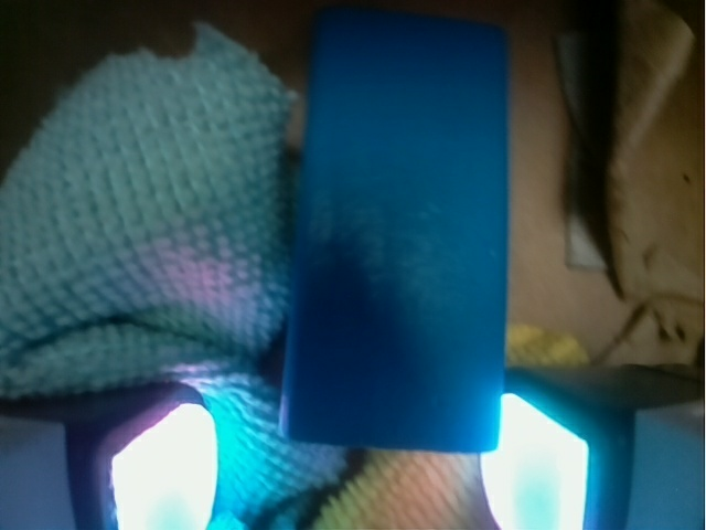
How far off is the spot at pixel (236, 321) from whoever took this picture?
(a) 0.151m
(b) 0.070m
b

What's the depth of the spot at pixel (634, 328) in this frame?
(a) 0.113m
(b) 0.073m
b

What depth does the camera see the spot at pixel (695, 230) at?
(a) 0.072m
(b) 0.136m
a

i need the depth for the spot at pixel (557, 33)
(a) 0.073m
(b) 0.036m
a

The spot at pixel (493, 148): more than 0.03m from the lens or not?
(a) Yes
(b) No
a

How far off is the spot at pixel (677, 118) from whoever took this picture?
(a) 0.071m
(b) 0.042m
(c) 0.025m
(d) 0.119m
a

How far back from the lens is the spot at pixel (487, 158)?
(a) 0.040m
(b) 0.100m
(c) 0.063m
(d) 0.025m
c

